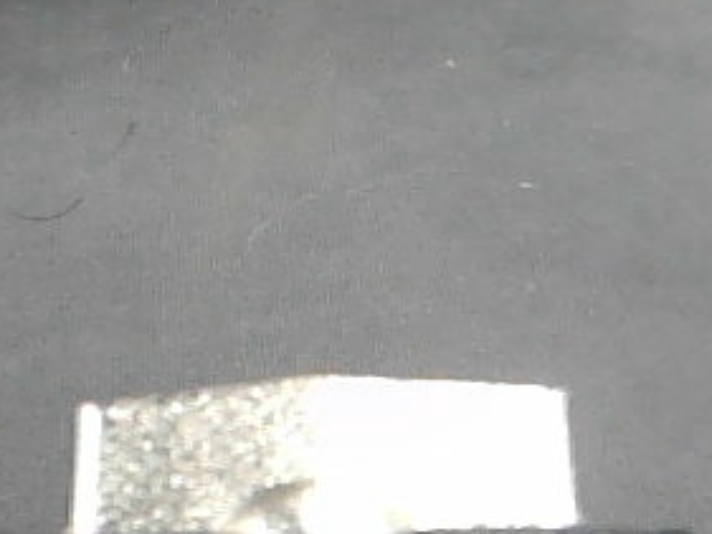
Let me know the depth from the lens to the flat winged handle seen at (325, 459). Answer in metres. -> It's roughly 0.102 m from the lens.
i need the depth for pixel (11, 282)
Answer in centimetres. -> Close to 63.0 cm.
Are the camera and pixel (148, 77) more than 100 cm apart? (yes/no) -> no
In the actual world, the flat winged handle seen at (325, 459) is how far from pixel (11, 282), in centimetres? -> Roughly 55.6 cm in a straight line.
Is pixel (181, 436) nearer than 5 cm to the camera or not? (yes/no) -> no
